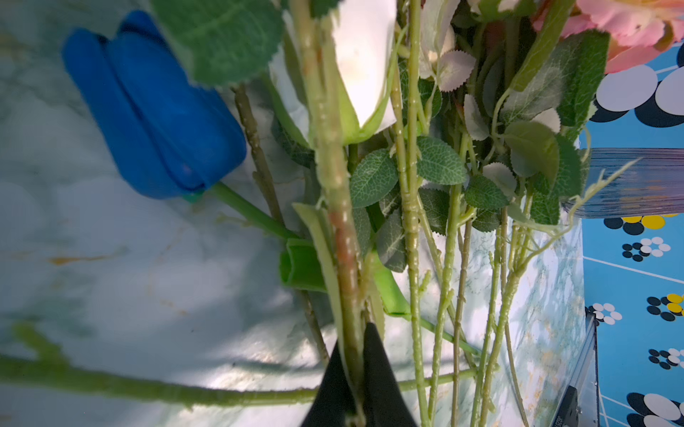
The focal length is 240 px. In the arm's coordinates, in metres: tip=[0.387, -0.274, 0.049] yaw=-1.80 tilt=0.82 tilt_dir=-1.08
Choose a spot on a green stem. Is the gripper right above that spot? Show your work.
Green stem: pixel (253, 214)
Going straight down, the gripper lands at: (316, 311)
Offset right in the image ≈ -0.031 m
Offset up in the image ≈ 0.045 m
Image right, in the arm's axes = (cos(yaw), sin(yaw)) = (cos(-1.80), sin(-1.80)) = (-0.227, -0.974)
Image up, in the arm's axes = (-sin(yaw), cos(yaw)) = (0.974, -0.227)
Move = offset right × image right + offset up × image up = -0.031 × (-0.227, -0.974) + 0.045 × (0.974, -0.227) = (0.051, 0.020) m
New position = tip + move = (0.387, -0.274) + (0.051, 0.020) = (0.438, -0.254) m
Distance to move = √(0.051² + 0.020²) = 0.055 m
Lined up (within 0.02 m)? 0.055 ≥ 0.02, so no
